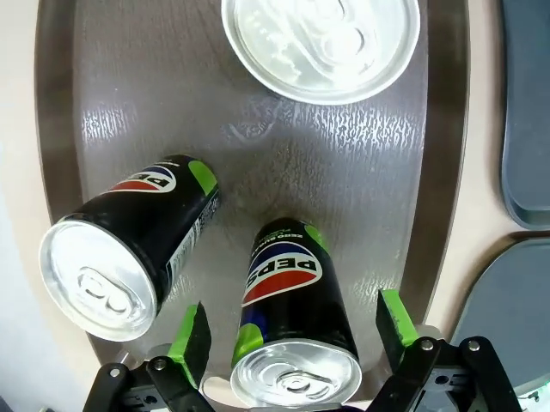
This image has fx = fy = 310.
(1) Based on this photo, what's the distance between the point at [111, 93] and the black Pepsi can near [293, 318] in millimetres?
Solution: around 185 mm
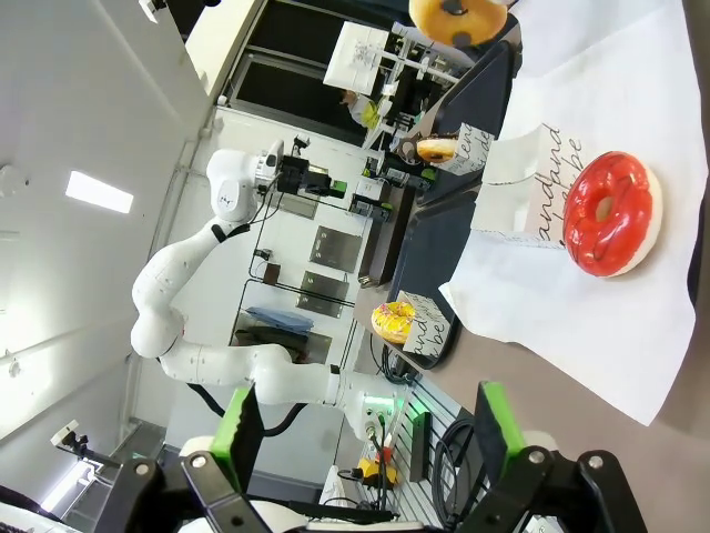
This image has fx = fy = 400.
(2) Based on this photo, what's the distance between the red donut near [611, 214] and the point at [158, 46] in millimetres?
Solution: around 3754 mm
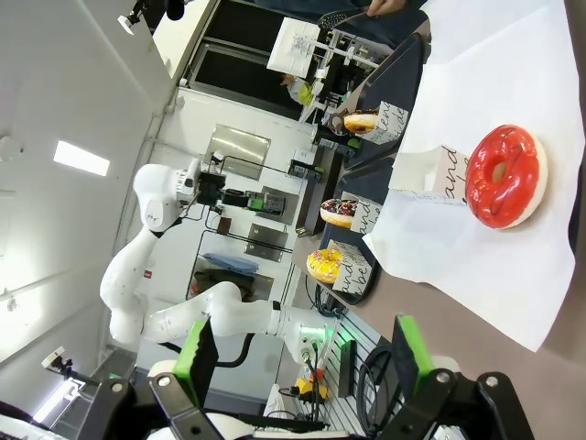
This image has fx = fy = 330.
(3) Based on this photo, what's the distance between the red-iced donut near [504, 177] and the point at [39, 287] in millimetres?
Solution: around 3448 mm
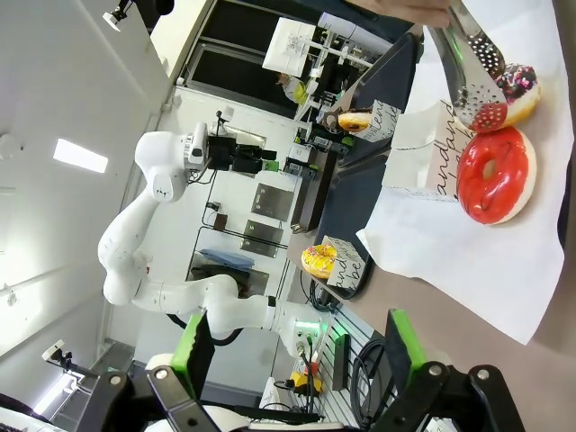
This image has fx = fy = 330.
(4) Based on this photo, what's the distance between the point at [511, 259] and the point at [56, 142] in millimetres?
Solution: around 3184 mm
